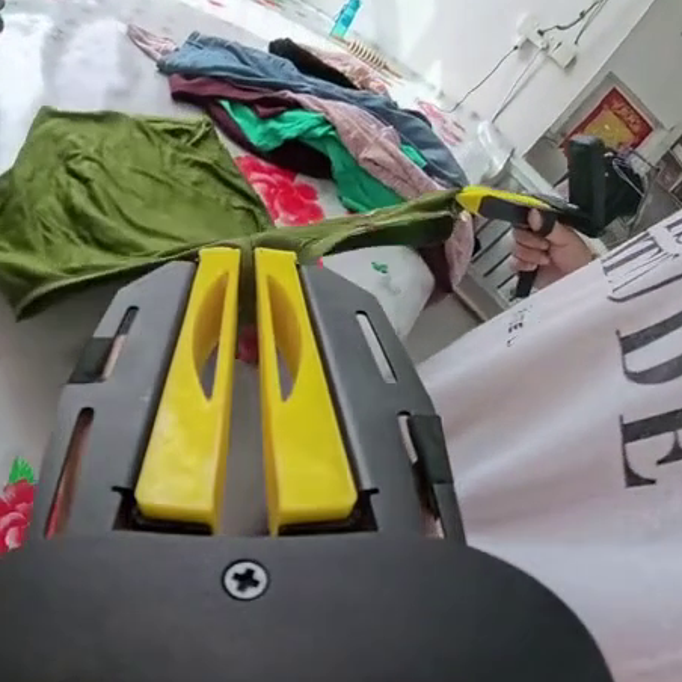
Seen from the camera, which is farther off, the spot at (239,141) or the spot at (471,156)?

The spot at (471,156).

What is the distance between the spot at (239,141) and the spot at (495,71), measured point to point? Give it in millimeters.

~1758 millimetres.

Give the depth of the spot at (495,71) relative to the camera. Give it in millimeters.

~1826 millimetres.

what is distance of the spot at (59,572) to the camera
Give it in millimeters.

~46 millimetres.

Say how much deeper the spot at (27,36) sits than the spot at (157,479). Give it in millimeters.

~490 millimetres.

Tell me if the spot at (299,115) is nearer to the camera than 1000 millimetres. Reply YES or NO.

YES.

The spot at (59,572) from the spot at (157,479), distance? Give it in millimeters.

~23 millimetres.

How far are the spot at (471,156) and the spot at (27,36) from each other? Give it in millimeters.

~1715 millimetres.

